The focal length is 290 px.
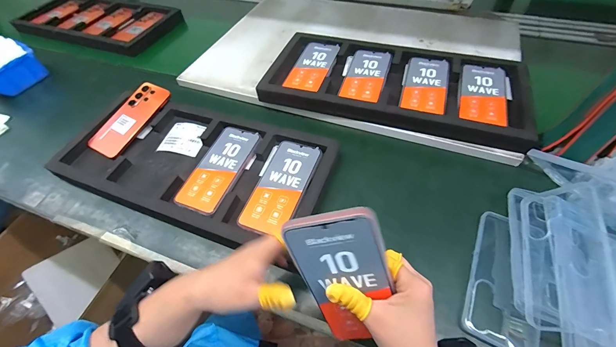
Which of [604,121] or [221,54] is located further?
[221,54]

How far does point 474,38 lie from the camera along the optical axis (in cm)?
67.0

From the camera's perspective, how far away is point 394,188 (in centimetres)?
46.9

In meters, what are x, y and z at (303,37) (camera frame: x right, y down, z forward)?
(-0.011, -0.314, 0.662)

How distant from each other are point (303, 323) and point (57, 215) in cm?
44.7

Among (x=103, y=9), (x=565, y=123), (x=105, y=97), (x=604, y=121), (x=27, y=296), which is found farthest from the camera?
(x=103, y=9)

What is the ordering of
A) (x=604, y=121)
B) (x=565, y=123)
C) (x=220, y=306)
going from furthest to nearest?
(x=565, y=123), (x=604, y=121), (x=220, y=306)

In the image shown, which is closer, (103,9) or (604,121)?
(604,121)

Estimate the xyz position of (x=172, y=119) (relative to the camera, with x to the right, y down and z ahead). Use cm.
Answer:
(-27.3, -10.8, 57.8)

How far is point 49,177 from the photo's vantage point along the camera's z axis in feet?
1.75

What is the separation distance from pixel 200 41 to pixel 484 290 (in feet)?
3.19

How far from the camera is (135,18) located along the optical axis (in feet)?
2.82

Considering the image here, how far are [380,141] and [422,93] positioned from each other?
127 millimetres

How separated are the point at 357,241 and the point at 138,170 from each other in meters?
0.45

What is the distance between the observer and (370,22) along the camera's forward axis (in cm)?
74.6

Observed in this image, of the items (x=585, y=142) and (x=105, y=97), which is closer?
(x=585, y=142)

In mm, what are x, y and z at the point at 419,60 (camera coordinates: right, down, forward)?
(229, -232, 590)

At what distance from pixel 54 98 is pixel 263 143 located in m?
0.56

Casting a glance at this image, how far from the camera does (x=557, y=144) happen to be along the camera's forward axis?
0.44m

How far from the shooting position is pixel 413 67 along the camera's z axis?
1.899 feet

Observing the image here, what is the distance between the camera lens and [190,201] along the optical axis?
46.1cm

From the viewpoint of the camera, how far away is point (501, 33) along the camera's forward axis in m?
0.68

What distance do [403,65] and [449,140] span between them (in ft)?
0.65
